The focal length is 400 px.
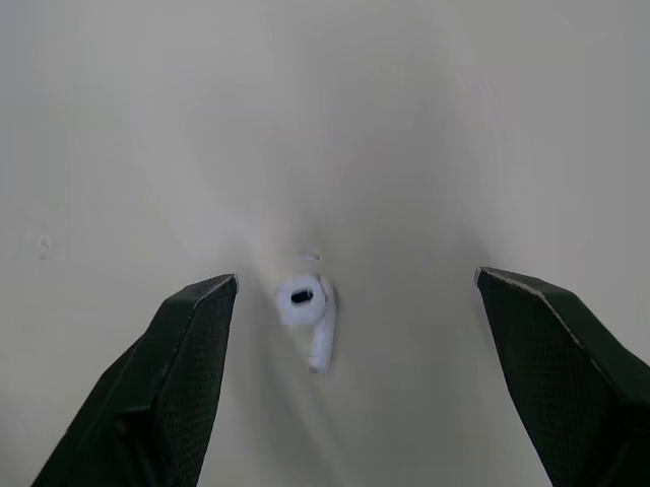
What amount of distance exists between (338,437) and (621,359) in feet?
0.26

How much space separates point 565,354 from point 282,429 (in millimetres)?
80

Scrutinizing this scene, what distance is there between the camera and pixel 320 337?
0.369 ft

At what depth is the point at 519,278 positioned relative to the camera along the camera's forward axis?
88 millimetres

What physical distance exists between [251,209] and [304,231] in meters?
0.02

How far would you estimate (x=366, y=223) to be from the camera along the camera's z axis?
0.374 ft

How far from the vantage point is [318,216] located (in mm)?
113

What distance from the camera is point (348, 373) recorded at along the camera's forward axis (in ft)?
0.38

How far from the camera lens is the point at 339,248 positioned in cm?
11.4

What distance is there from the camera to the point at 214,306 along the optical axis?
8.5cm

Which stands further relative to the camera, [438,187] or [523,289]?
[438,187]

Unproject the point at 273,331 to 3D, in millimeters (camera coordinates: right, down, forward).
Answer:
(-15, 24, 112)

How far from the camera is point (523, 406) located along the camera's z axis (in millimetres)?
80

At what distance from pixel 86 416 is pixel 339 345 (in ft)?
0.23

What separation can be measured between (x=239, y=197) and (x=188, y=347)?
0.05 metres

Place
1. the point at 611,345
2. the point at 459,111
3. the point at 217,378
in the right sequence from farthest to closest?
the point at 459,111, the point at 217,378, the point at 611,345

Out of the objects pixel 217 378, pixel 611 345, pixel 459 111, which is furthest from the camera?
pixel 459 111

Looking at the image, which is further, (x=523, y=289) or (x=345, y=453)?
(x=345, y=453)

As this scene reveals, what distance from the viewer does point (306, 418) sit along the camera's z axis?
11.5 centimetres

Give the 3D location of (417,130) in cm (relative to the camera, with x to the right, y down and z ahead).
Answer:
(2.6, -3.2, 11.2)

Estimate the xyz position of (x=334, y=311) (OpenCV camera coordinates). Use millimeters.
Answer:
(2, 19, 113)

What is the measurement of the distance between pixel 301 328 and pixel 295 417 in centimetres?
2.7

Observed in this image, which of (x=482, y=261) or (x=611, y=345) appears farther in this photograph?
(x=482, y=261)
